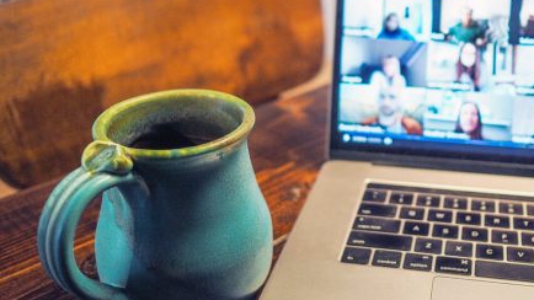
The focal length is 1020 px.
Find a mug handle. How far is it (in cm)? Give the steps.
Location: (69, 214)
Edge pixels: (76, 295), (96, 140)
Span in pixels = sqrt((96 - 76)^2 + (295 - 140)^2) = 156 px
True span: about 7.6 cm
Distance from the camera = focal length * true span / span in pixels = 1020 * 7.6 / 156 = 49.7 cm
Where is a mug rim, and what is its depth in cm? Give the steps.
Location: (181, 151)
Edge pixels: (92, 127), (254, 121)
Span in pixels = sqrt((254 - 92)^2 + (127 - 121)^2) = 162 px
True span: about 8.4 cm
Distance from the camera = focal length * true span / span in pixels = 1020 * 8.4 / 162 = 52.9 cm
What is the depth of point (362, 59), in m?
0.702
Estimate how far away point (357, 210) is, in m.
0.648
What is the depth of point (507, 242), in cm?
61.2
